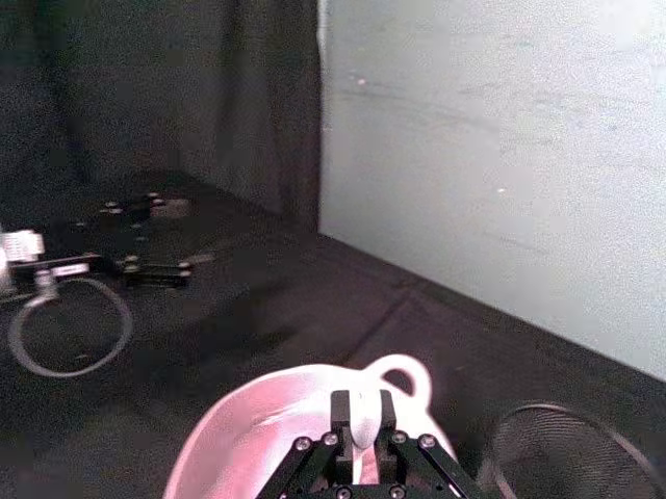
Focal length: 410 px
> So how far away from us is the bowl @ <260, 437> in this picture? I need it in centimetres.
Roughly 30.4 cm from the viewpoint.
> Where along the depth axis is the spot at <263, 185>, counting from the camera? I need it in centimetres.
Somewhere near 97.8 cm.
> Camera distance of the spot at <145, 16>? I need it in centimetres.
Looks like 70.6 cm.
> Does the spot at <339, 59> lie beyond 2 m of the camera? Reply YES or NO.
NO
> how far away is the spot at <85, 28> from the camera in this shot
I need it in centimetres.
Close to 66.3 cm.
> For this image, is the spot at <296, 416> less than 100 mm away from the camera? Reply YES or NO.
NO
